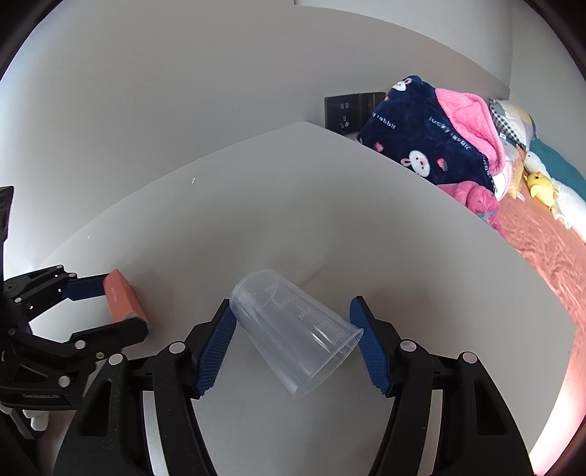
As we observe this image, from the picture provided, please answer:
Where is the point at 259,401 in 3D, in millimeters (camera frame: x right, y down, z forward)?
(-19, 85, 102)

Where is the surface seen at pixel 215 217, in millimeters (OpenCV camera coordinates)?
(-73, -27, 202)

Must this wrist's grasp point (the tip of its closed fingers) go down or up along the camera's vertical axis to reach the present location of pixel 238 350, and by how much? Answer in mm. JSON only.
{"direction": "down", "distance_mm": 26}

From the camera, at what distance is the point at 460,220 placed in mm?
170

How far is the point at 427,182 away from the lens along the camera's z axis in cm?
21.0

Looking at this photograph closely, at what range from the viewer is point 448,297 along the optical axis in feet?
0.417

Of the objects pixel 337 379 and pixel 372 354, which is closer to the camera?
pixel 372 354

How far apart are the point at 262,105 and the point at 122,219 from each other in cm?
25.7

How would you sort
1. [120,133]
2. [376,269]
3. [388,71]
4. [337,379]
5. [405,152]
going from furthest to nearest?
1. [388,71]
2. [405,152]
3. [120,133]
4. [376,269]
5. [337,379]

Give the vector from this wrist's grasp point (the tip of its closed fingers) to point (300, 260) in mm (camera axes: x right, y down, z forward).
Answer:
(4, -27, 32)

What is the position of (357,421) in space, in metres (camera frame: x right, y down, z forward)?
(0.034, 0.093, 0.089)

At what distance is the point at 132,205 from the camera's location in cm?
24.1

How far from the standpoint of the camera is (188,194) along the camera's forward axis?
23.4 centimetres

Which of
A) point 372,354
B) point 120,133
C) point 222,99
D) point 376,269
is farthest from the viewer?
point 222,99

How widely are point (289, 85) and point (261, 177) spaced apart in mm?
190

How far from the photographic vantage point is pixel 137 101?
18.7 centimetres

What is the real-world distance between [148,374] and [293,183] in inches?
8.02

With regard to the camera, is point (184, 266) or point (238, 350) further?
point (184, 266)

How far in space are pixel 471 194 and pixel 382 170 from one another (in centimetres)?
14.6

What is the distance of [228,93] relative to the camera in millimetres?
253

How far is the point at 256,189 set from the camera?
0.735 feet

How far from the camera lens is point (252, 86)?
26.4 centimetres

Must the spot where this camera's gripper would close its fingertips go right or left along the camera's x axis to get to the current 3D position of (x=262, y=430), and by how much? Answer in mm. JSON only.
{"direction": "left", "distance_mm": 18}

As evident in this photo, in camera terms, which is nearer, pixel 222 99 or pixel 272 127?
pixel 222 99

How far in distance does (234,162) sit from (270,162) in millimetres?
50

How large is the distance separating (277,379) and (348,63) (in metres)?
0.467

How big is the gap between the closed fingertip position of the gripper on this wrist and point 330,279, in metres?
0.034
